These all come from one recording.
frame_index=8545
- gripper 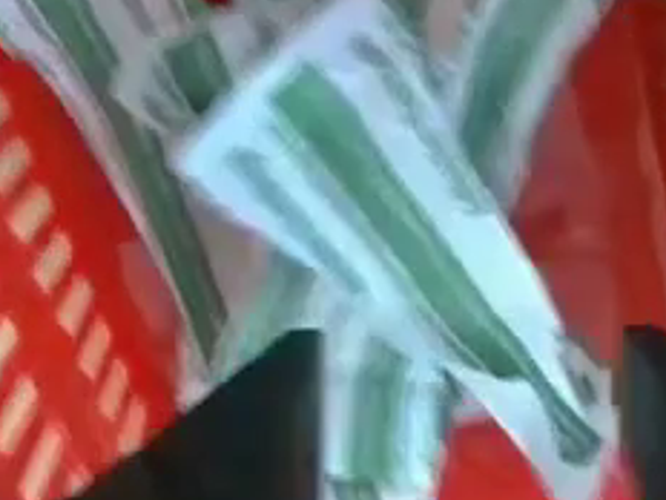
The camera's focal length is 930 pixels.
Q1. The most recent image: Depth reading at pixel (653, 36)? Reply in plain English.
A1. Depth: 13.3 centimetres.

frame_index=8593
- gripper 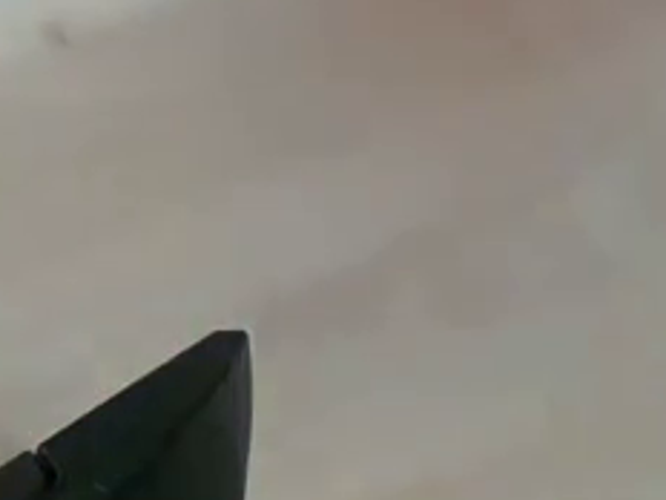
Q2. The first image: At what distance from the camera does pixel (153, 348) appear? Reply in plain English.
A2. 14.3 centimetres.

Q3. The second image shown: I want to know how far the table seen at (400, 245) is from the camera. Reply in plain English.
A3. Roughly 22.8 centimetres from the viewpoint.

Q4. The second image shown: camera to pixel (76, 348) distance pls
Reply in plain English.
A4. 24.0 centimetres.

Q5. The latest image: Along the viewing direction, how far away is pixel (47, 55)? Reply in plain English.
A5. 21.5 centimetres or so.

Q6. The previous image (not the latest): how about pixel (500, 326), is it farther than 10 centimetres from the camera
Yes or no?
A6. Yes

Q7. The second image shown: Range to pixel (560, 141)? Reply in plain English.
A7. About 21.8 centimetres.

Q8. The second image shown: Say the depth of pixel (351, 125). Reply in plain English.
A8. Approximately 21.8 centimetres.

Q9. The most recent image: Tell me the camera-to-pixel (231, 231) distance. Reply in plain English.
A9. Depth: 22.8 centimetres.

